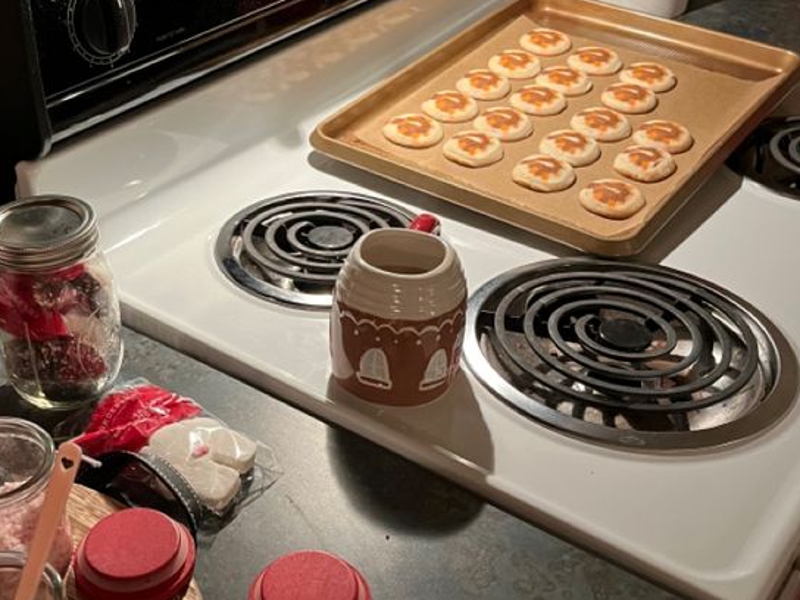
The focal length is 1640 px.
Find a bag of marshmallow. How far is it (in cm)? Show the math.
Position in the image: (177, 452)
Edge pixels: (91, 415), (265, 488)
Size in the image = sqrt((265 - 91)^2 + (488 - 415)^2) = 189 px
Real size ≈ 10.4 cm
Depth = focal length * real size / size in the image = 1640 * 10.4 / 189 = 90.2 cm
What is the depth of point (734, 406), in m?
0.953
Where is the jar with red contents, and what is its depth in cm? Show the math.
Position in the image: (53, 300)
Edge pixels: (33, 197), (72, 409)
Size in the image = sqrt((72 - 33)^2 + (409 - 197)^2) = 216 px
Real size ≈ 12.4 cm
Depth = focal length * real size / size in the image = 1640 * 12.4 / 216 = 94.1 cm
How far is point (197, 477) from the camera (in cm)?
88.7
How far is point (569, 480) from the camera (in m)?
0.904
